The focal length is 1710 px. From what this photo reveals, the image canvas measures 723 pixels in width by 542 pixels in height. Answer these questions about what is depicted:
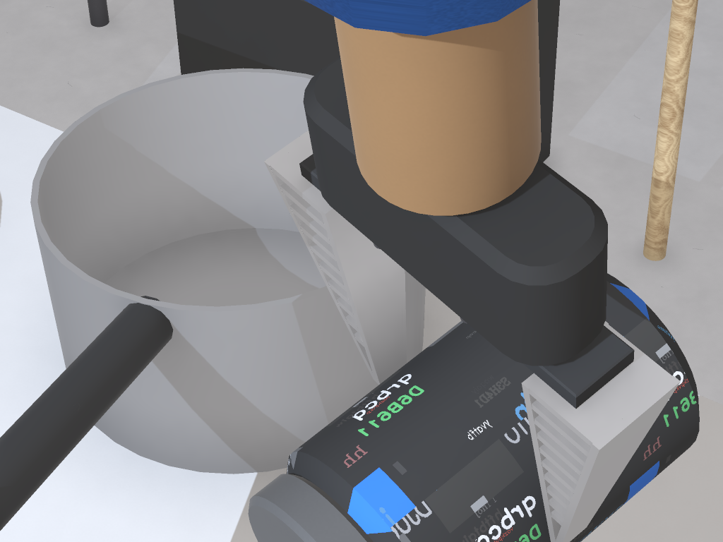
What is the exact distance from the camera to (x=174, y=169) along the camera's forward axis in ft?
2.675

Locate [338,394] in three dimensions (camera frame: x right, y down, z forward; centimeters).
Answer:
(-1.0, 5.2, 71.4)

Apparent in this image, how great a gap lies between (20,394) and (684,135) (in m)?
1.673

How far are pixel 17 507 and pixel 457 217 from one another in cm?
24.0

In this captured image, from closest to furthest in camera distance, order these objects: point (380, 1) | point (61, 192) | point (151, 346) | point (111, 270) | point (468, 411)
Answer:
point (380, 1)
point (468, 411)
point (151, 346)
point (61, 192)
point (111, 270)

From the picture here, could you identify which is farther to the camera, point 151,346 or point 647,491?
point 647,491

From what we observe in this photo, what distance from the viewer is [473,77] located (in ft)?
1.197

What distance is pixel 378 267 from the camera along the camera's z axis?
502 mm

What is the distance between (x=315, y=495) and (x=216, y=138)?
347 millimetres

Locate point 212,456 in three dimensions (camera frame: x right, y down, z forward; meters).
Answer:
(-0.063, 0.078, 0.720)

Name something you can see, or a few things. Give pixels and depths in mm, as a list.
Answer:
- pot [190, 238]: 842 mm

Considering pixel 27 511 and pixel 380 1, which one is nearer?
pixel 380 1

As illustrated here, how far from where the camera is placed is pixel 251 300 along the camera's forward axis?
80.6 centimetres

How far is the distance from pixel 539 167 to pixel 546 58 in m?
1.766

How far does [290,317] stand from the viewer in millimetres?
672

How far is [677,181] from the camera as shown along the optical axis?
2.234 m

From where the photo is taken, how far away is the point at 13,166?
0.896 meters

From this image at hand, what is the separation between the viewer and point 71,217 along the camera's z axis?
2.538 ft
